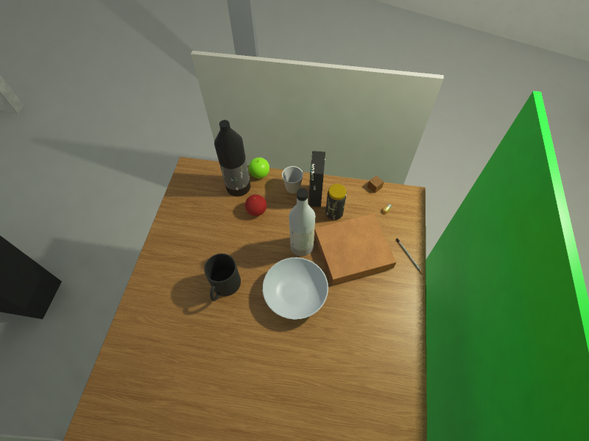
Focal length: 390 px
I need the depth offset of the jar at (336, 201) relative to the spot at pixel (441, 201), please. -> around -1.2m
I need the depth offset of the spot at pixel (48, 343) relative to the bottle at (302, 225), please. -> around 0.9m
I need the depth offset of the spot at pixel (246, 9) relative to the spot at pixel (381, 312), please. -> around 1.0m
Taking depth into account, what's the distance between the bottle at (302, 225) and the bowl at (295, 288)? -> around 0.2m
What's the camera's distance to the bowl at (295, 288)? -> around 1.2m
